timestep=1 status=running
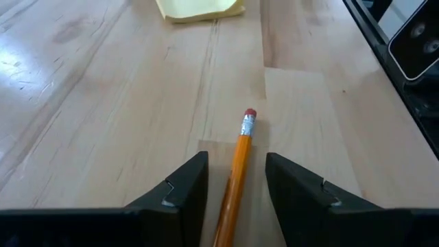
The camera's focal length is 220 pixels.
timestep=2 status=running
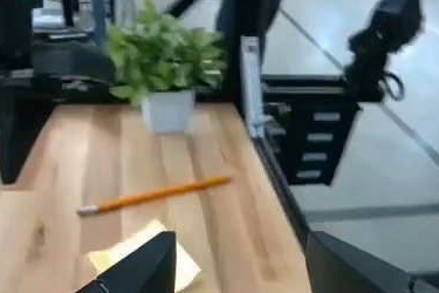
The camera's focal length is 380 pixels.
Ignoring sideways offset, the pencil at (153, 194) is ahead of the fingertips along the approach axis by 31.1 centimeters.
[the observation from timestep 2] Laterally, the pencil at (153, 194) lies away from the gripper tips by 8.1 centimeters left.
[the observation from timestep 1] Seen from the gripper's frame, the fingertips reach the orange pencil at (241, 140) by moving 0.1 centimeters right, 0.8 centimeters up and 0.9 centimeters forward.
